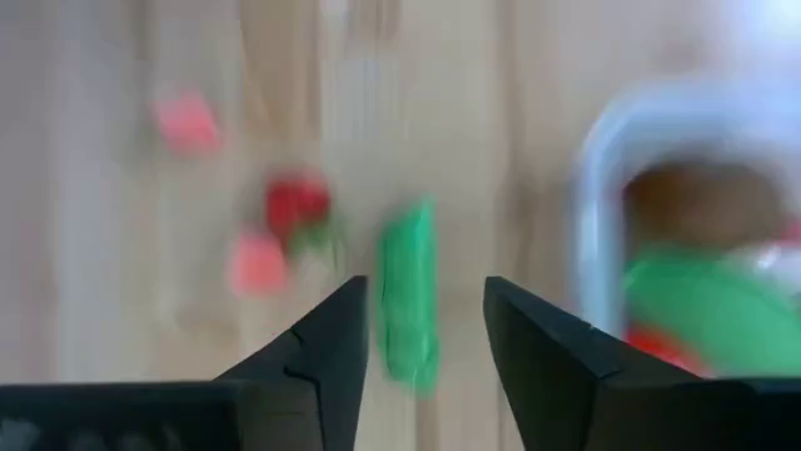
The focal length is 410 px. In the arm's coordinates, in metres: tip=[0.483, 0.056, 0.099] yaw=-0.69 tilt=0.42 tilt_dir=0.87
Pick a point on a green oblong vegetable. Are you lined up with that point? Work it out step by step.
Green oblong vegetable: at (407, 295)
Spot straight below the gripper: (422, 277)
Error right in the picture ≈ -0.007 m
Error up in the picture ≈ -0.009 m
Picture right, in the arm's axes = (cos(yaw), sin(yaw)) = (cos(-0.69), sin(-0.69)) = (0.771, -0.637)
Picture up, in the arm's axes = (-sin(yaw), cos(yaw)) = (0.637, 0.771)
Move = error right × picture right + error up × picture up = -0.007 × (0.771, -0.637) + (-0.009) × (0.637, 0.771) = (-0.011, -0.002) m
Goal = tip + move = (0.483, 0.056) + (-0.011, -0.002) = (0.472, 0.054) m
Length of the move = √((-0.011)² + (-0.002)²) = 0.011 m
Lined up (within 0.02 m)? 0.011 < 0.02, so yes
